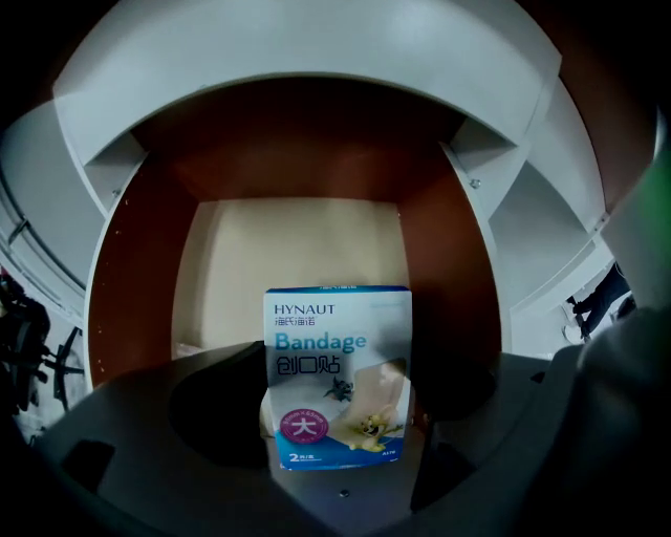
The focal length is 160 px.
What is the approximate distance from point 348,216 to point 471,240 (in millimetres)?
135

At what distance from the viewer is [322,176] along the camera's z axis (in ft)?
0.528

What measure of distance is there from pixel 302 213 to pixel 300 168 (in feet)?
0.175

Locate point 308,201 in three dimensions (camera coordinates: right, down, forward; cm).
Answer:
(-3.5, -8.2, 19.1)

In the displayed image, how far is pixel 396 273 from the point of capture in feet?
0.586

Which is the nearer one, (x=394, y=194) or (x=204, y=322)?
(x=204, y=322)

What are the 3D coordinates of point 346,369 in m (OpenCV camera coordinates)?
(0.006, 0.068, 0.093)

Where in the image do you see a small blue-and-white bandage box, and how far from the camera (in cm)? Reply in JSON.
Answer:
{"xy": [338, 378], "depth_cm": 9.2}

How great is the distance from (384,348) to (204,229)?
0.233 metres

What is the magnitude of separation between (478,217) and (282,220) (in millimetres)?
189

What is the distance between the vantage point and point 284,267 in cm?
16.3

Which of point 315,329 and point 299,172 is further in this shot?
point 299,172

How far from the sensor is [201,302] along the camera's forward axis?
0.461 feet

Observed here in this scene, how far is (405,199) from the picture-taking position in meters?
0.181

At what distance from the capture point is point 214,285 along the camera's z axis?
0.148 meters

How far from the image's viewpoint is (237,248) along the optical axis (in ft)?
0.533

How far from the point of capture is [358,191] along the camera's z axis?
0.609 ft
